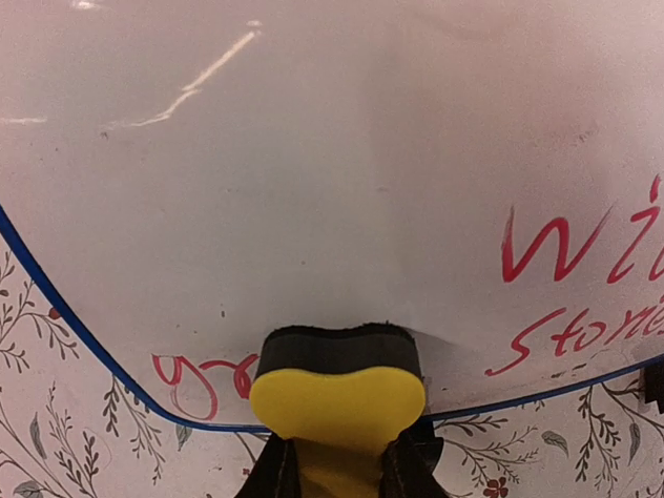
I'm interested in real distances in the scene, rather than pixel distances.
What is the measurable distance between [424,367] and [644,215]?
7.2 cm

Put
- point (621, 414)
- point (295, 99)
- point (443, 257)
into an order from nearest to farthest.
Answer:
1. point (295, 99)
2. point (443, 257)
3. point (621, 414)

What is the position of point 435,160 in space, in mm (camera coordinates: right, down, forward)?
(17, -14, 55)

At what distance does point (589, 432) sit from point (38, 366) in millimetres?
303

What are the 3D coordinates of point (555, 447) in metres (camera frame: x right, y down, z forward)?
(0.113, 0.101, 0.139)

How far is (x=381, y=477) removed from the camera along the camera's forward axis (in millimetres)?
80

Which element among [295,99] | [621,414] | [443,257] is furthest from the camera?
[621,414]

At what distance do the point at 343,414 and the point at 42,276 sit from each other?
8.2 centimetres

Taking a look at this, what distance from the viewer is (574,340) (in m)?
0.095

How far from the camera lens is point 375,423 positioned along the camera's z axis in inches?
2.90

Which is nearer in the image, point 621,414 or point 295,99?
point 295,99

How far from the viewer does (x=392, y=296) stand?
0.077m

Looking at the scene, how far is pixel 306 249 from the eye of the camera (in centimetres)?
6.7

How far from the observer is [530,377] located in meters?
0.109

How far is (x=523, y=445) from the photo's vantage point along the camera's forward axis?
0.140 metres

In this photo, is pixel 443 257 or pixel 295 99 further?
pixel 443 257

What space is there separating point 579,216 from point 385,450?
0.230 ft

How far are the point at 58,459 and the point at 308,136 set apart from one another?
0.718 ft

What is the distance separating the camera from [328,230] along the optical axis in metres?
0.064

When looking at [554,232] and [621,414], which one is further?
[621,414]

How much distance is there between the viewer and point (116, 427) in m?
0.142

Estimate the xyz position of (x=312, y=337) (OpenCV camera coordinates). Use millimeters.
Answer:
(-4, 20, 81)

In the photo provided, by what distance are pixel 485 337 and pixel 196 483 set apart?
146mm
